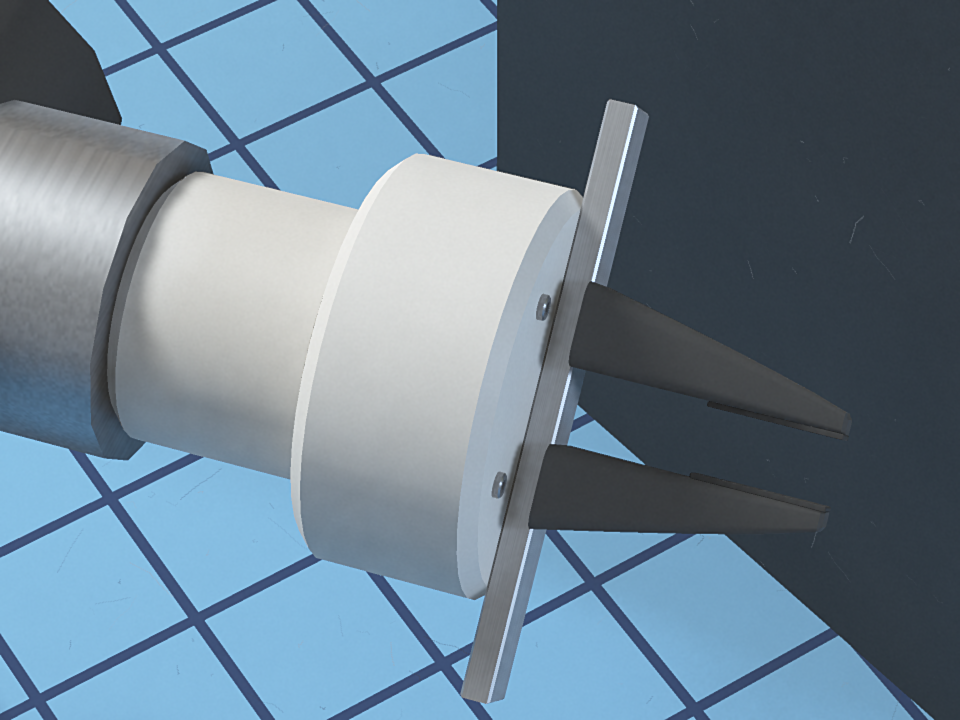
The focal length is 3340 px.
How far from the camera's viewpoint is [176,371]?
632 millimetres

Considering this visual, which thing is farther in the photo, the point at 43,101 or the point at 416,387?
the point at 43,101

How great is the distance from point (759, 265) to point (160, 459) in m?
0.20

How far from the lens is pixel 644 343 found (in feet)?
2.06

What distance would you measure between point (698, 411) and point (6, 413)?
30.2 centimetres

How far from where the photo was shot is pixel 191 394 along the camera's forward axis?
0.63 meters

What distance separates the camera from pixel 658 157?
85.4 centimetres

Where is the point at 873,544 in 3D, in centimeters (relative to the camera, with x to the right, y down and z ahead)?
(10.3, 4.8, 87.3)

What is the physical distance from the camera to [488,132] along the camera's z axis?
1.03 meters

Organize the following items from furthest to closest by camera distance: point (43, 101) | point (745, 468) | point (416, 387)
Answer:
1. point (745, 468)
2. point (43, 101)
3. point (416, 387)

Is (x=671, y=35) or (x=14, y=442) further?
(x=14, y=442)

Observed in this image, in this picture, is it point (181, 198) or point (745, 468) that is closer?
point (181, 198)

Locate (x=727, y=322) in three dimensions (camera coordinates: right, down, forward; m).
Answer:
(0.065, -0.010, 0.871)

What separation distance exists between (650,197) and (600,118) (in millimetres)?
24

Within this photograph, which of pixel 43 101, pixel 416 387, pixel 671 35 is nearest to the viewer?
pixel 416 387

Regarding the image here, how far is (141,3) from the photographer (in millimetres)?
1069

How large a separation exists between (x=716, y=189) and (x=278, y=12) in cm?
26.8

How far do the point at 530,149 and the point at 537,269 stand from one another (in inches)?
11.64

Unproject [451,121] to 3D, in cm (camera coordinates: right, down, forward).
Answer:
(-0.9, -7.4, 103.6)

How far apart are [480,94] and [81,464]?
0.605 ft

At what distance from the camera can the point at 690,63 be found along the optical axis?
0.82 meters

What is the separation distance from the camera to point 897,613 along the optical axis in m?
0.88

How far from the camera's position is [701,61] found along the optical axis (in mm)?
813
